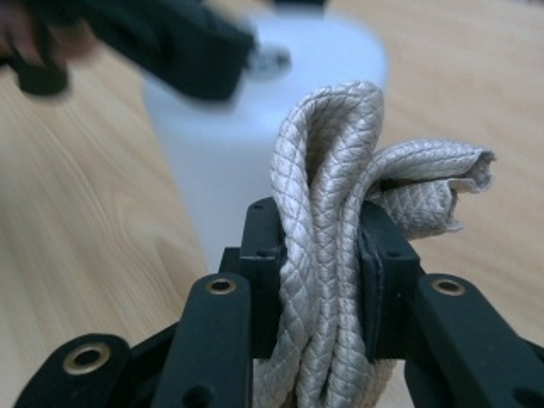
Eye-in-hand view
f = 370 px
depth difference (point column 340, row 58 farther than the folded beige quilted cloth seen at column 328, row 211) (millimetres): 32
point column 240, row 118 z-depth (millimetres): 94
point column 531, row 332 z-depth (millimetres): 168
depth of point column 14, row 130 (millimetres): 337
